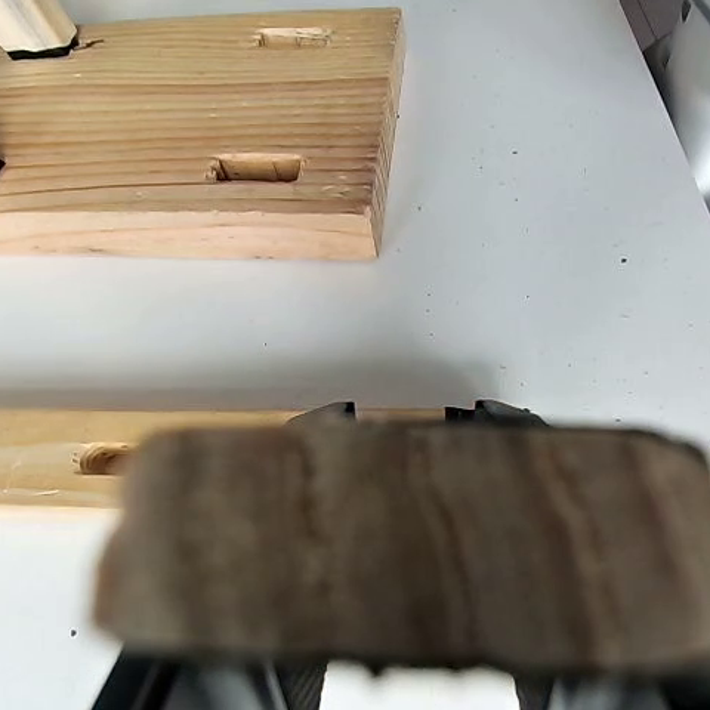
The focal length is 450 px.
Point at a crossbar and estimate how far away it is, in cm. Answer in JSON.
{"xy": [417, 540], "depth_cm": 7.2}
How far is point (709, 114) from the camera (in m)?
0.210
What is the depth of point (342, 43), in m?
0.222
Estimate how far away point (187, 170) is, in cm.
19.2
